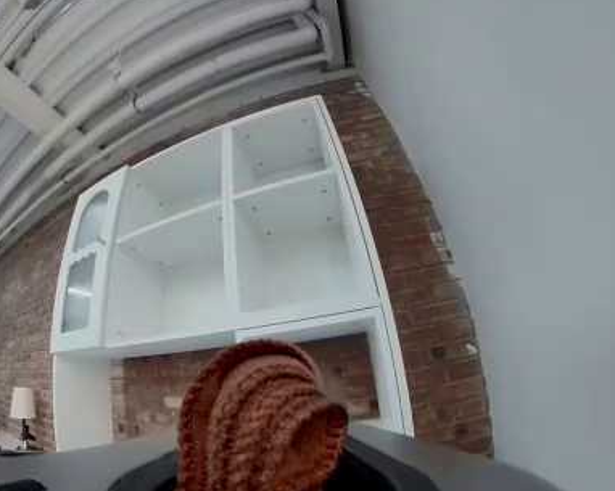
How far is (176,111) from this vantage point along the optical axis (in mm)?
1231

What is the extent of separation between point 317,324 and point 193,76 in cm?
134.1

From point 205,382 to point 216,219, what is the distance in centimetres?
64.1

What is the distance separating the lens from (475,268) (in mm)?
633

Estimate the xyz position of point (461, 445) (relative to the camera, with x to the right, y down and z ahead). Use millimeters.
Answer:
(468, 541, 499)

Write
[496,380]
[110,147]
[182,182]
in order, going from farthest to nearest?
[110,147], [182,182], [496,380]

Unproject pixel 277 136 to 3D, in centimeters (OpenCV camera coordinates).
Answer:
(-9.4, -37.3, 81.3)

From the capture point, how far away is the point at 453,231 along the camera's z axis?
2.429 feet

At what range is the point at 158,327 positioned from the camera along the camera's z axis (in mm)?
713

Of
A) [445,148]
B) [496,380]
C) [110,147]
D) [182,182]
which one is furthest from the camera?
[110,147]

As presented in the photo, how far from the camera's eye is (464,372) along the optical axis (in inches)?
23.47

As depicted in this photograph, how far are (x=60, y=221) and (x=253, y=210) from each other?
1.856 m

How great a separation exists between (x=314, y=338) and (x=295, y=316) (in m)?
0.189

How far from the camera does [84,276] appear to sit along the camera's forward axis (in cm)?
58.6

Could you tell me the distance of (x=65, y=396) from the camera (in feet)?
1.539

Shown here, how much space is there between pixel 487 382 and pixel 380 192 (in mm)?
721

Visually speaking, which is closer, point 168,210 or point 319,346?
point 319,346

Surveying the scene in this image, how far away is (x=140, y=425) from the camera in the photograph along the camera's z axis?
64.0cm

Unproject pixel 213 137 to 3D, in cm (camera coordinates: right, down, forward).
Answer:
(-30.5, -37.3, 77.4)

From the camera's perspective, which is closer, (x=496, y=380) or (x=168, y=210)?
(x=496, y=380)

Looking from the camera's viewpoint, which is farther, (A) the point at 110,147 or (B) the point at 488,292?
(A) the point at 110,147

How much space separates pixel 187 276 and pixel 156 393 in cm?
47.3

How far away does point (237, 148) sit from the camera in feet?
2.468
